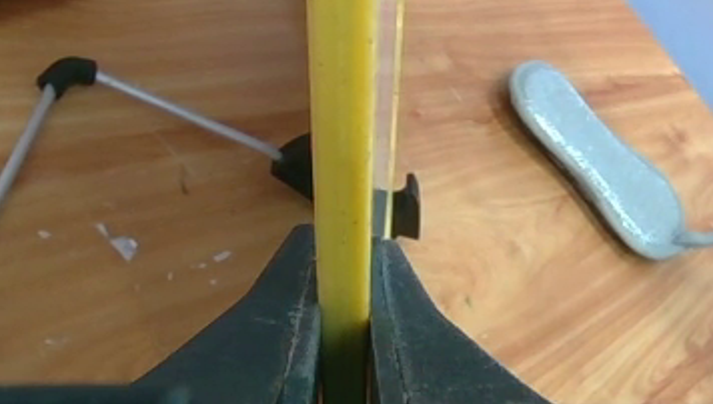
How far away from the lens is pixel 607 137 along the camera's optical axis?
56.6 centimetres

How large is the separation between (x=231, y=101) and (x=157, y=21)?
50mm

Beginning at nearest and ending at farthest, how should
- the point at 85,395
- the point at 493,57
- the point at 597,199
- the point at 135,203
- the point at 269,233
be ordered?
the point at 85,395, the point at 135,203, the point at 269,233, the point at 597,199, the point at 493,57

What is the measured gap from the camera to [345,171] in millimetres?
90

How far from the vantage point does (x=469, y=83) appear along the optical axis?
1.754 feet

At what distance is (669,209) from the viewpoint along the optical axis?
0.56 m

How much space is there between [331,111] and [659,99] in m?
0.68

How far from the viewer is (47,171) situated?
1.025 ft

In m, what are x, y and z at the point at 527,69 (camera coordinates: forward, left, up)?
(0.553, -0.110, 0.086)

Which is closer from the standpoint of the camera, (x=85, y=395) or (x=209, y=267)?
(x=85, y=395)

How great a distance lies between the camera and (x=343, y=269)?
0.10 metres

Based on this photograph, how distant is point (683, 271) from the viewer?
56.6cm

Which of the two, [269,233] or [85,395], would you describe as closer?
[85,395]

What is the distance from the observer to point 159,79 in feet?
1.22

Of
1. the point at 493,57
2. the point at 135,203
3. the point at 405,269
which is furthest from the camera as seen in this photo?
the point at 493,57

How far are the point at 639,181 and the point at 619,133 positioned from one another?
0.08 metres

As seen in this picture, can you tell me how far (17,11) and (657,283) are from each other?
39.7 centimetres

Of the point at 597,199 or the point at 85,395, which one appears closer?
the point at 85,395

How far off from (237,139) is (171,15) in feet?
0.23

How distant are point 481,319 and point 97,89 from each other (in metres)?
0.20

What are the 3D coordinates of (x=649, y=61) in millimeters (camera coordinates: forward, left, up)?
(751, -256, 124)

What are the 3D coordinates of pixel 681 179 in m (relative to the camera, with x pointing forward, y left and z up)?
(0.652, -0.244, 0.018)

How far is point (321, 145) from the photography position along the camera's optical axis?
0.09m
